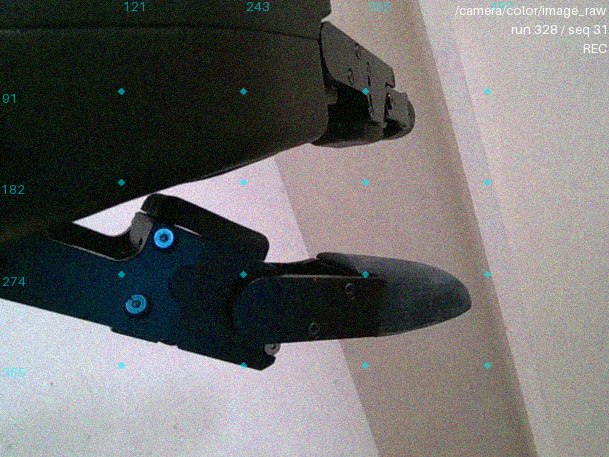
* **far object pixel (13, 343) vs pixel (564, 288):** pixel (564, 288)
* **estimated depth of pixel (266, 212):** 46 cm
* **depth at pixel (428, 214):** 50 cm
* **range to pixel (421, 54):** 47 cm
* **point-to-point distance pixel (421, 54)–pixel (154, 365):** 39 cm
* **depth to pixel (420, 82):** 48 cm
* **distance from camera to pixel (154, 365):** 26 cm
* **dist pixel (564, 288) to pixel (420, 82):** 27 cm
